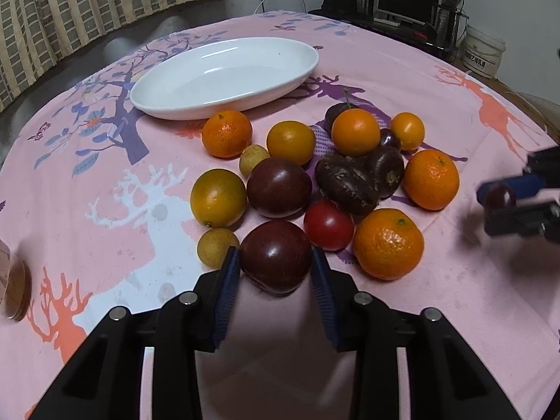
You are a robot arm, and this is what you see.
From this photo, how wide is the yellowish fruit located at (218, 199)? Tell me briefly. About 35mm, judging by the image.
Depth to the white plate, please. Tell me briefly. 308mm from the camera.
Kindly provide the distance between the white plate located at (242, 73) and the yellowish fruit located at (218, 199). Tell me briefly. About 244mm apart.
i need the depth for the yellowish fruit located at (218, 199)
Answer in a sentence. I'd say 139mm.
